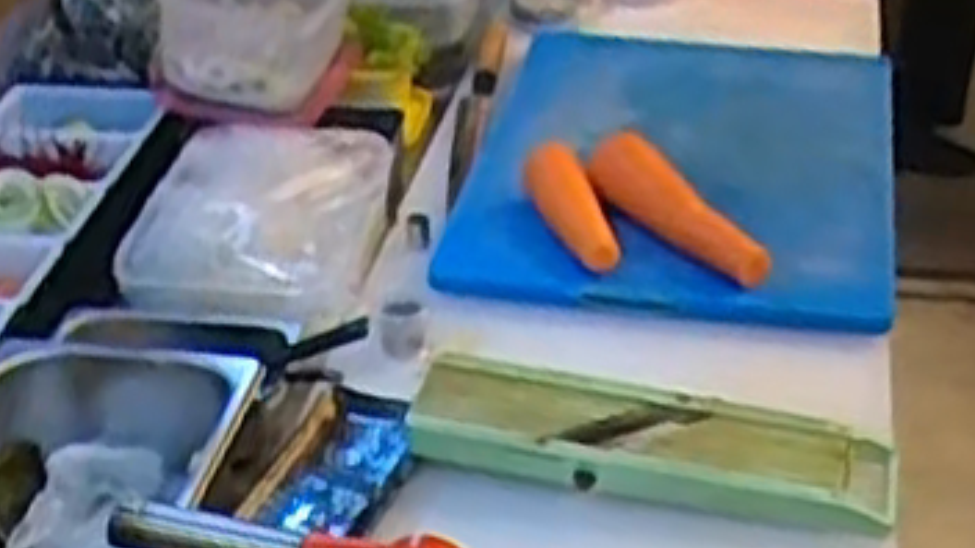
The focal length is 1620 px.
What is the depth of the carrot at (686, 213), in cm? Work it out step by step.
Endpoints: (596, 144), (755, 288)
True size ≈ 16.4 cm
Size in pixels = sqrt((755 - 596)^2 + (288 - 144)^2) = 215 px
Depth = focal length * true size / size in pixels = 1620 * 16.4 / 215 = 123.6 cm
